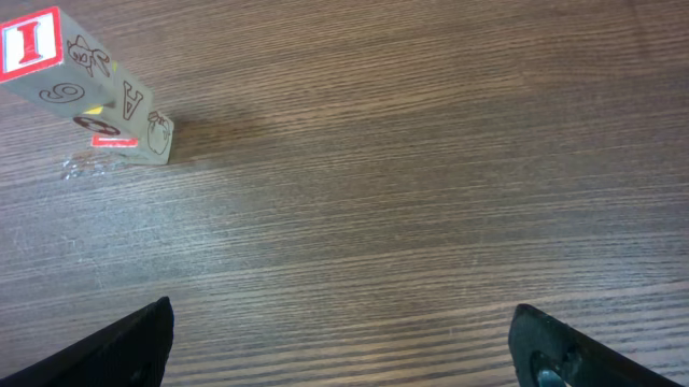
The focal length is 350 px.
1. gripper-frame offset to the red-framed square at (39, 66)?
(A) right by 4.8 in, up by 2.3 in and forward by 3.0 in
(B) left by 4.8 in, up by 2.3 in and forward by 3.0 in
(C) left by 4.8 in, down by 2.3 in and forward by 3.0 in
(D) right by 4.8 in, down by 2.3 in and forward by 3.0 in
B
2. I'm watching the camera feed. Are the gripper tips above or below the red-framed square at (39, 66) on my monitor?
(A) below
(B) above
A
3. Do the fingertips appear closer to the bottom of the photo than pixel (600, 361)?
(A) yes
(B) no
B
